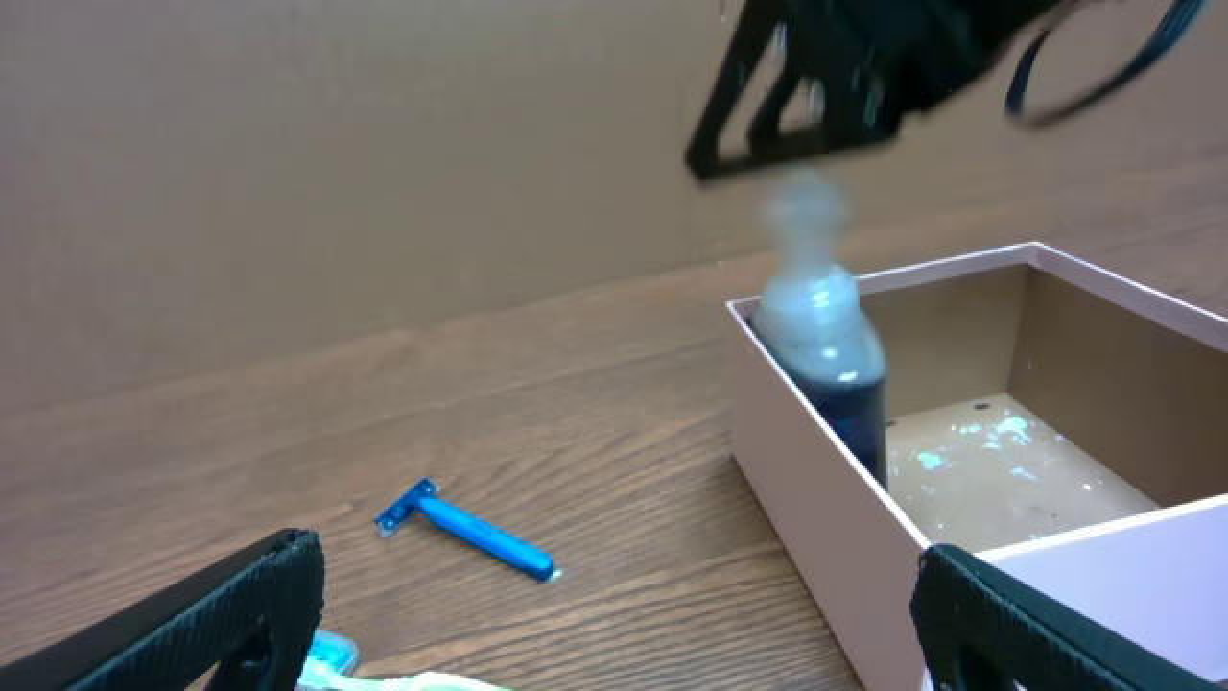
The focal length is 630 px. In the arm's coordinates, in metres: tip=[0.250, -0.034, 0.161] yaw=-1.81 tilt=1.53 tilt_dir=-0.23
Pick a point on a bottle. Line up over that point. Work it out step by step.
Bottle: pixel (812, 327)
Spot straight below the gripper: below the image
Error right in the image ≈ 0.082 m
Error up in the image ≈ 0.185 m
Image right, in the arm's axes = (cos(yaw), sin(yaw)) = (cos(-1.81), sin(-1.81)) = (-0.237, -0.972)
Image up, in the arm's axes = (-sin(yaw), cos(yaw)) = (0.972, -0.237)
Move = error right × image right + error up × image up = 0.082 × (-0.237, -0.972) + 0.185 × (0.972, -0.237) = (0.160, -0.124) m
Target = tip + move = (0.250, -0.034) + (0.160, -0.124) = (0.410, -0.158) m
Length of the move = √(0.160² + (-0.124)²) = 0.202 m
Lined up to begin with (within 0.02 m)? 0.202 ≥ 0.02, so no
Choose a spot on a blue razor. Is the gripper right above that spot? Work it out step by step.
Blue razor: pixel (463, 524)
Spot straight below the gripper: below the image
Error right in the image ≈ -0.102 m
Error up in the image ≈ 0.181 m
Image right, in the arm's axes = (cos(yaw), sin(yaw)) = (cos(-1.81), sin(-1.81)) = (-0.237, -0.972)
Image up, in the arm's axes = (-sin(yaw), cos(yaw)) = (0.972, -0.237)
Move = error right × image right + error up × image up = -0.102 × (-0.237, -0.972) + 0.181 × (0.972, -0.237) = (0.200, 0.056) m
Target = tip + move = (0.250, -0.034) + (0.200, 0.056) = (0.450, 0.022) m
Length of the move = √(0.200² + 0.056²) = 0.208 m
Lined up (within 0.02 m)? 0.208 ≥ 0.02, so no
